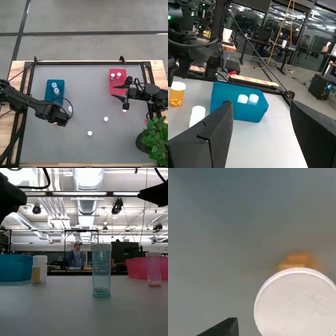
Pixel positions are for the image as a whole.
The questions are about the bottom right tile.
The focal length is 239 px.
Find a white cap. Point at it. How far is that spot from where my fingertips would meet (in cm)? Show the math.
Where the fingertips would meet: at (309, 328), depth ≈ 11.0 cm
White cap: at (298, 311), depth ≈ 11.2 cm
Ahead = object depth - fingertip depth = 11.2 - 11.0 = 0.2 cm
Right of the fingertips ≈ -0.5 cm
Down from the fingertips ≈ -0.8 cm
Straight-line distance = √(ahead² + right² + down²) = √(0.2² + (-0.5)² + (-0.8)²) = 1.0 cm
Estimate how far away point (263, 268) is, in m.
0.18
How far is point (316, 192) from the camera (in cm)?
16.4
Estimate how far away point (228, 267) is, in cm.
18.5
